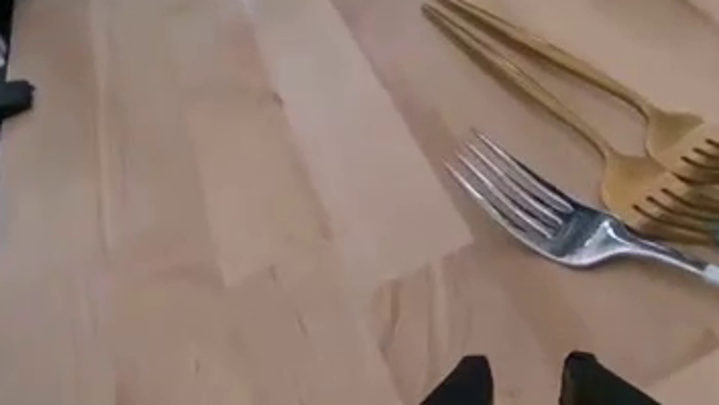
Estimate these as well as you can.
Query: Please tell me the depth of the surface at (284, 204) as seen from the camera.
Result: 28.0 centimeters
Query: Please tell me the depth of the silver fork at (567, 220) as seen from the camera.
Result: 22.0 centimeters
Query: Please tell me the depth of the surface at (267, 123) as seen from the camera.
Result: 32.3 centimeters
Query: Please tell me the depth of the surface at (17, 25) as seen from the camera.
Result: 49.6 centimeters
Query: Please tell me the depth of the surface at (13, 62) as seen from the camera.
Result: 45.8 centimeters
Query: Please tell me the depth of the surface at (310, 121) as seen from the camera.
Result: 31.4 centimeters
